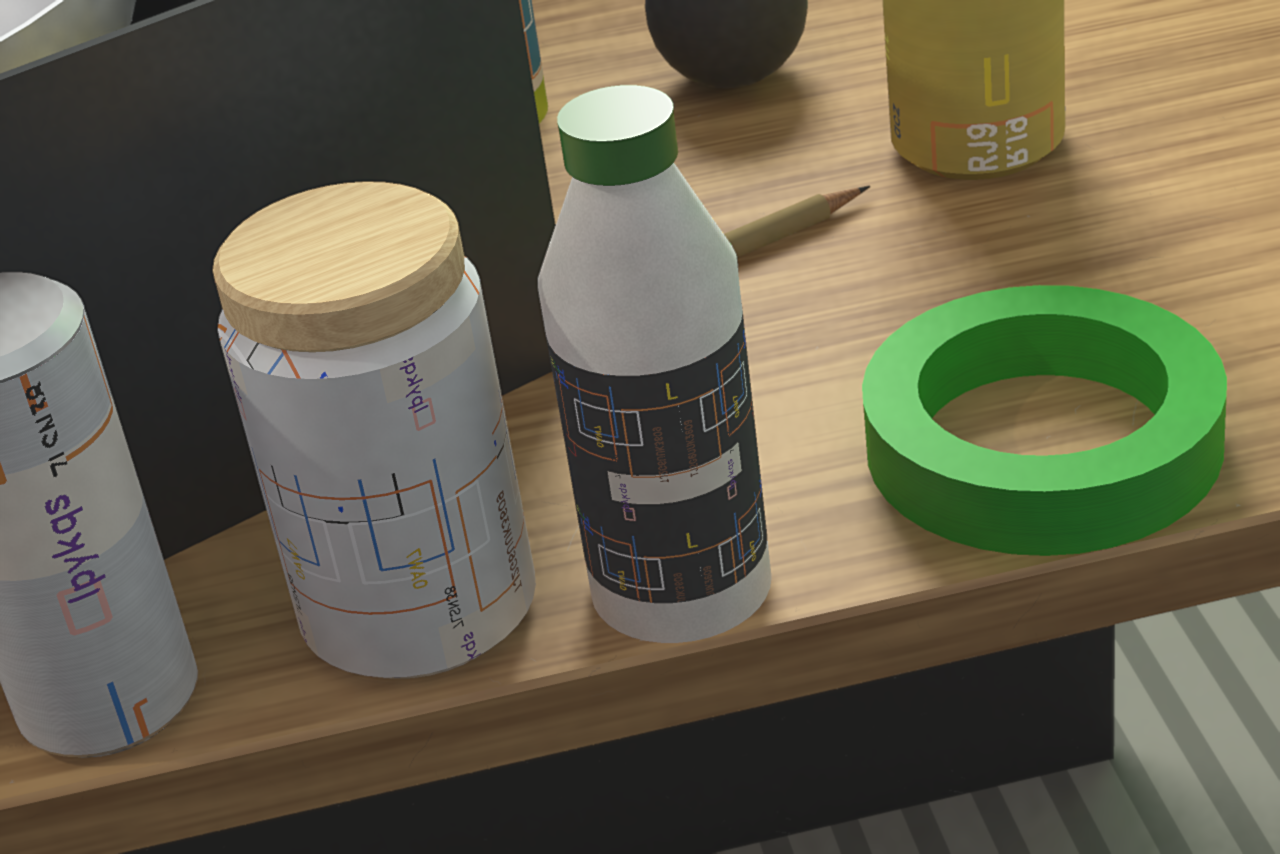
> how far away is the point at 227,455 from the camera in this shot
692 mm
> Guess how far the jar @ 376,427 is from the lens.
577 mm
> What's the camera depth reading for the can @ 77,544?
580 mm
